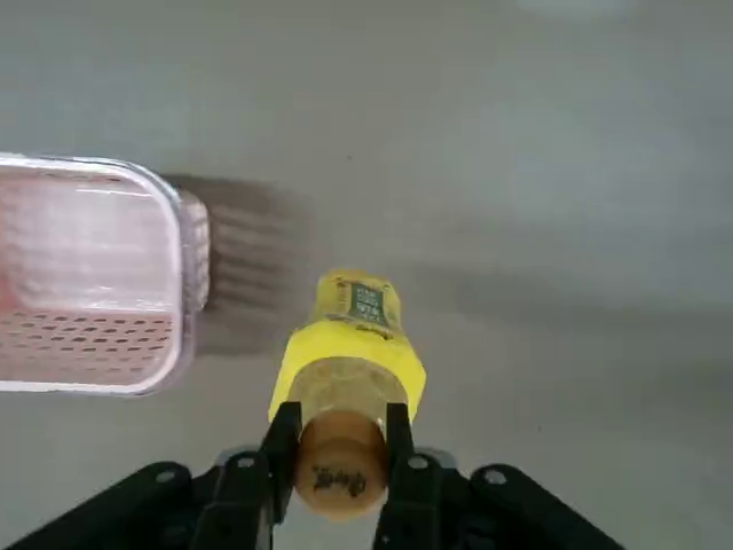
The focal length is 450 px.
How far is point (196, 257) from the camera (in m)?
0.371
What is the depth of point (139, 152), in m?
0.503
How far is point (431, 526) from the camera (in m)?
0.079
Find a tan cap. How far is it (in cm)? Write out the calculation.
Location: (341, 455)
Opposite edges: (341, 410), (341, 519)
Apparent size = 519 - 410 = 109 px
Physical size ≈ 3.3 cm
Depth = focal length · physical size / apparent size = 450 · 3.3 / 109 = 13.6 cm
